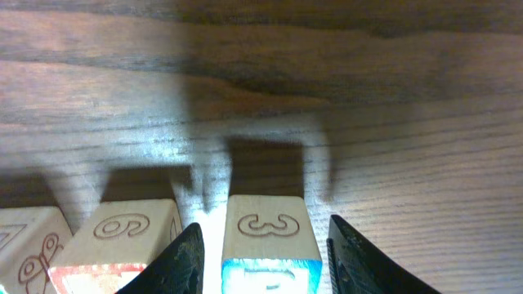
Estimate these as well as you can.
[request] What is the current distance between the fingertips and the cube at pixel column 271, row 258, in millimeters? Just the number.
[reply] 18
